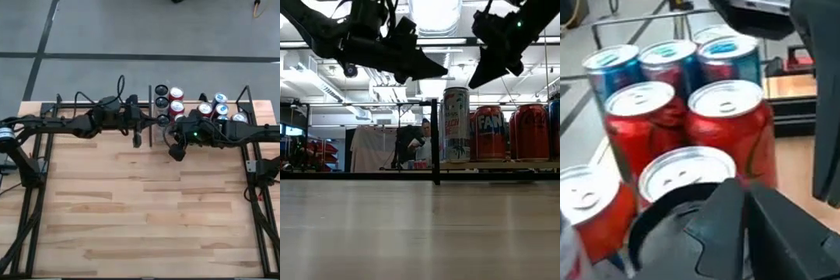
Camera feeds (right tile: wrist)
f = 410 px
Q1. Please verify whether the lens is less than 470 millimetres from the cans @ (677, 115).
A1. yes

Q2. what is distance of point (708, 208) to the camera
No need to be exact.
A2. Its depth is about 86 millimetres.

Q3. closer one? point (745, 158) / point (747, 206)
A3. It looks like point (747, 206) is nearer.

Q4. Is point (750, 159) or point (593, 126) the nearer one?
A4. Looks like point (750, 159).

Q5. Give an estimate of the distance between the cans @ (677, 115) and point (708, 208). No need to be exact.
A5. Straight line: 231 millimetres.

